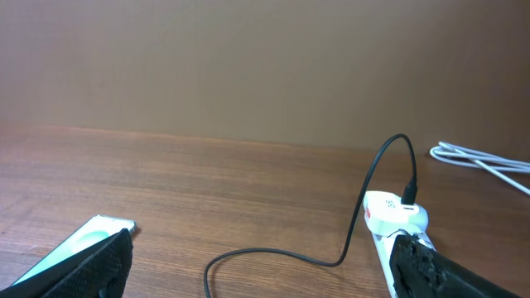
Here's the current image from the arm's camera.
When the white adapter at 392,218 and the phone are compared by distance to the fingertips, the closer is the white adapter.
